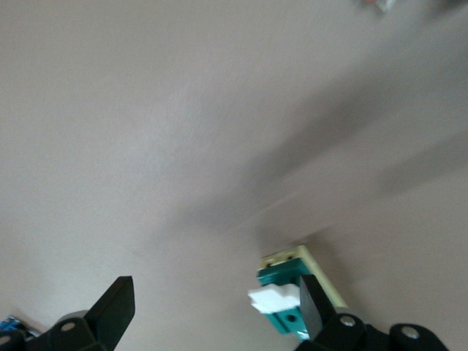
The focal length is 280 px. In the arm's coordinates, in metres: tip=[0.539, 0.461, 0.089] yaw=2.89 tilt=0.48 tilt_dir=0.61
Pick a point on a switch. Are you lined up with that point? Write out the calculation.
Switch: at (293, 292)
Where the gripper would land: (254, 203)
Gap right in the image: about 0.042 m
Gap up in the image: about -0.048 m
Image right, in the arm's axes = (cos(yaw), sin(yaw)) = (cos(2.89), sin(2.89)) = (-0.969, 0.249)
Image up, in the arm's axes = (-sin(yaw), cos(yaw)) = (-0.249, -0.969)
Move = gap right * image right + gap up * image up = 0.042 * (-0.969, 0.249) + (-0.048) * (-0.249, -0.969) = (-0.029, 0.057) m
Goal = tip + move = (0.539, 0.461) + (-0.029, 0.057) = (0.510, 0.518) m
Length of the move = sqrt((-0.029)^2 + 0.057^2) = 0.064 m
Lined up (within 0.02 m)? 0.064 >= 0.02, so no
